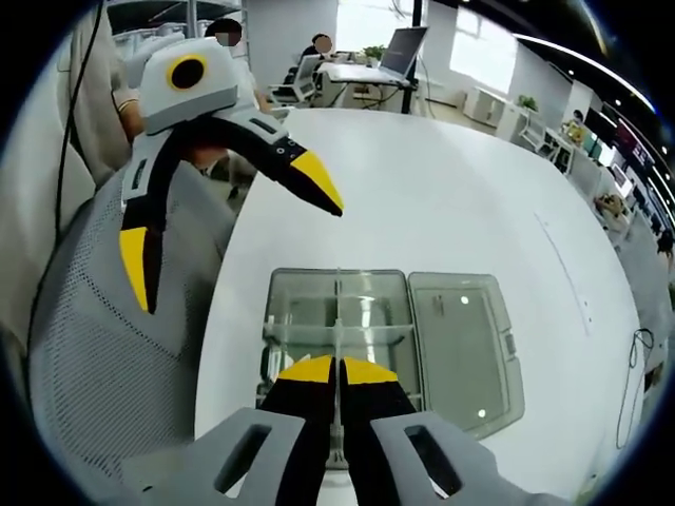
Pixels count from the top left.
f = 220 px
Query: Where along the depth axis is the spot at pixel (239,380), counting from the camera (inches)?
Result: around 6.7 inches
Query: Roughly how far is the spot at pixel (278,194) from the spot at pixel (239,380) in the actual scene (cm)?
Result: around 25.8 centimetres
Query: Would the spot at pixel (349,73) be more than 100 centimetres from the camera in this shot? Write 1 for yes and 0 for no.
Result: 0
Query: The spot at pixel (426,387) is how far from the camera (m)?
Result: around 0.139 metres
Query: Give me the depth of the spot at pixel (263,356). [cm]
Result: around 15.0 centimetres
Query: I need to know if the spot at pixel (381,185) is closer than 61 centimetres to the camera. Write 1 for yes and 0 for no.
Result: 1
